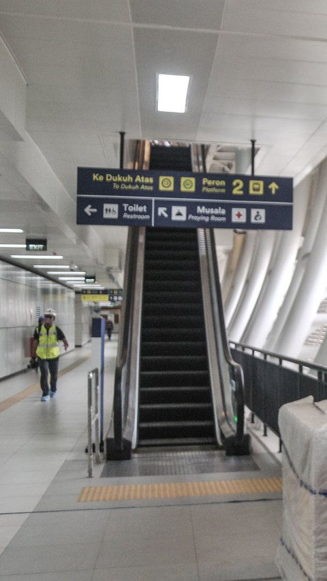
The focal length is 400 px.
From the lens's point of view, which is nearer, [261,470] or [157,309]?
[261,470]

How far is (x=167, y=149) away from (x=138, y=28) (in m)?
7.96

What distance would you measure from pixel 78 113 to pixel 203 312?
388cm

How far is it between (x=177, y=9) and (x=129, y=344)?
171 inches

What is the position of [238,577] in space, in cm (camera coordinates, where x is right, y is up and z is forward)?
(49, -186, 261)

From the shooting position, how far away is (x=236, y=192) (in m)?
5.45

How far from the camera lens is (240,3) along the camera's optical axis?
3.05 meters

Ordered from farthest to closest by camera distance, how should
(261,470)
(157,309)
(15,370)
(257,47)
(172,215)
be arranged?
(15,370), (157,309), (172,215), (261,470), (257,47)

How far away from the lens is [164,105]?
15.2 ft

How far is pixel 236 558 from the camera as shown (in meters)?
2.82

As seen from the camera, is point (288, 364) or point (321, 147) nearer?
point (321, 147)

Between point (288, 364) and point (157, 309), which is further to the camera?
point (288, 364)

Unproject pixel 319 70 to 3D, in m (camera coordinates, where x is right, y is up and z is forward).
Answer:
(1.50, 2.11, 3.86)

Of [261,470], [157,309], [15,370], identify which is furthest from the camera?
[15,370]

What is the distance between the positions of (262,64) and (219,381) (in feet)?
13.2

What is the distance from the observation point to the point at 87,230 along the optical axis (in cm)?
1081

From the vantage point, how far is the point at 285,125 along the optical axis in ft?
16.7

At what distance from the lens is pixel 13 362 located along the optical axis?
1191cm

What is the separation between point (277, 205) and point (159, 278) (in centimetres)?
324

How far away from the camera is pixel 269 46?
11.6ft

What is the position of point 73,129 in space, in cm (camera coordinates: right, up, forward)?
(-117, 209, 522)

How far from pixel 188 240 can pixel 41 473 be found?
5991mm

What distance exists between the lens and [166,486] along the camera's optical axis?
13.2 ft
